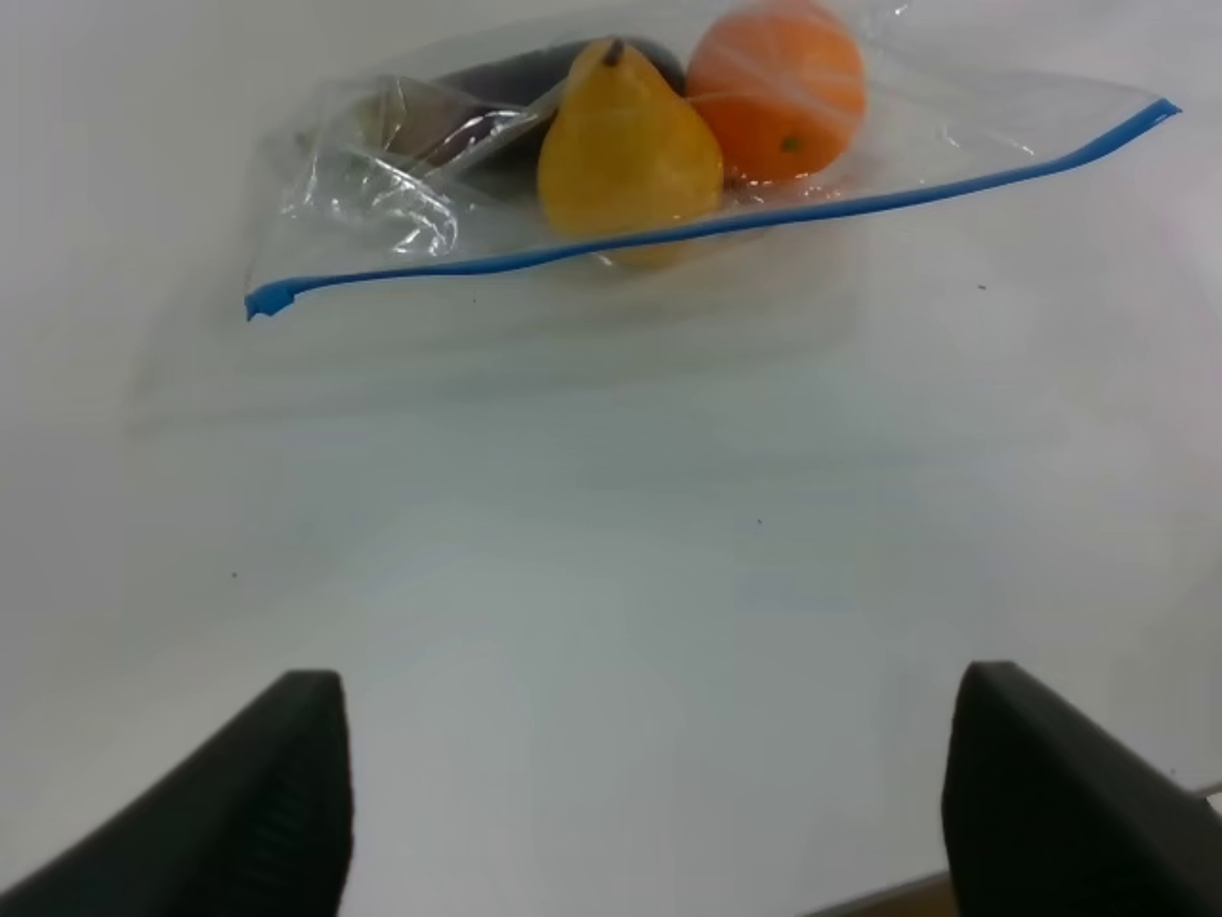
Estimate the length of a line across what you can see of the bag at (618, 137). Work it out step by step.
Physical size ≈ 38.6 cm
Edges: (278, 183), (1069, 77)
Apparent size = √((1069 - 278)² + (183 - 77)²) = 798 px
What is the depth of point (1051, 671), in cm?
40.0
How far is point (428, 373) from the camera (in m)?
0.459
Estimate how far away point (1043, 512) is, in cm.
43.7
